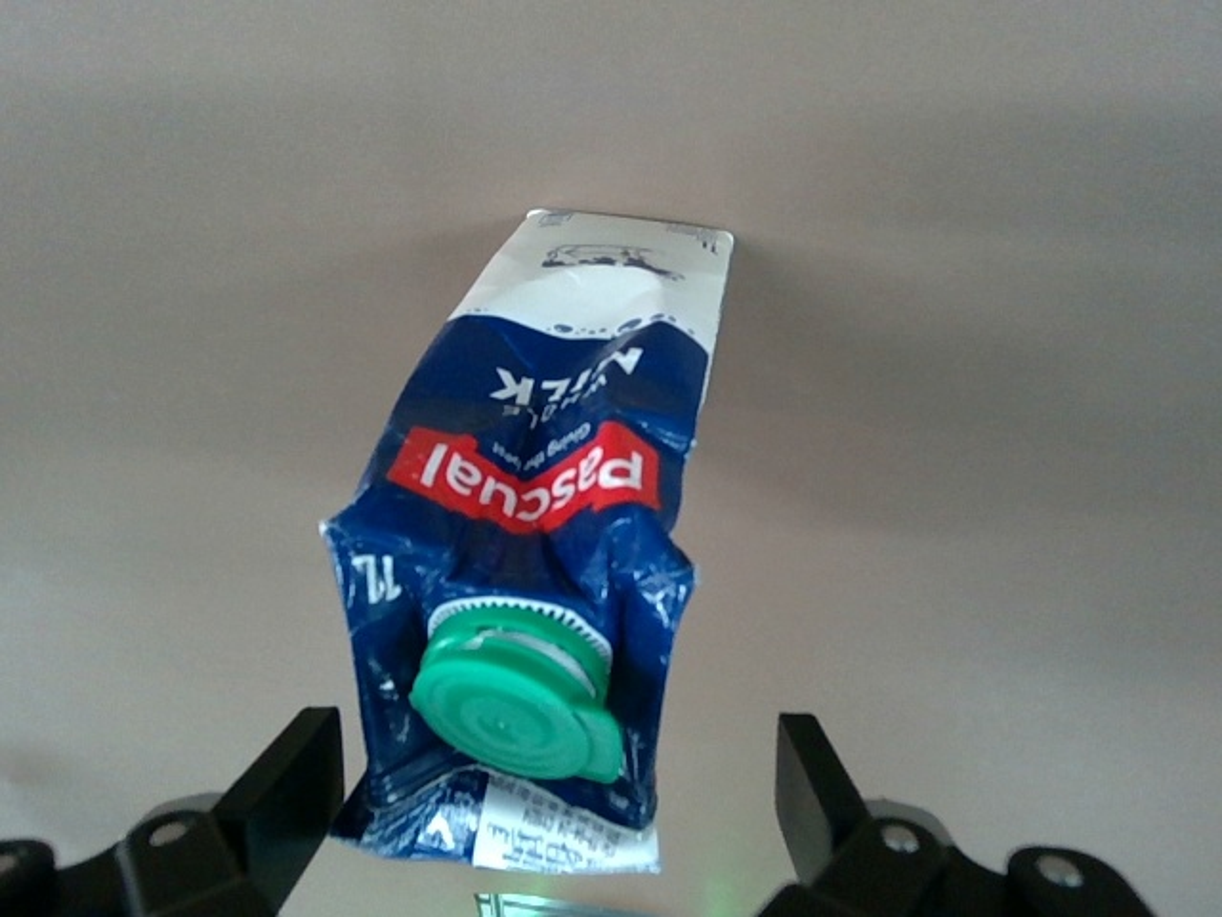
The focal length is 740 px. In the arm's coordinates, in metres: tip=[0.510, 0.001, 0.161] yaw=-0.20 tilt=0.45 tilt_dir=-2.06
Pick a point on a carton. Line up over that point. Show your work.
Carton: at (556, 497)
Where the gripper would land: (566, 730)
Gap right in the picture ≈ 0.000 m
Gap up in the picture ≈ 0.060 m
Picture right, in the arm's axes = (cos(yaw), sin(yaw)) = (cos(-0.20), sin(-0.20)) = (0.980, -0.199)
Picture up, in the arm's axes = (-sin(yaw), cos(yaw)) = (0.199, 0.980)
Move = gap right × picture right + gap up × picture up = 0.000 × (0.980, -0.199) + 0.060 × (0.199, 0.980) = (0.012, 0.059) m
New position = tip + move = (0.510, 0.001) + (0.012, 0.059) = (0.522, 0.060) m
Distance to move = √(0.012² + 0.059²) = 0.060 m
Already lined up (within 0.02 m)? 0.060 ≥ 0.02, so no
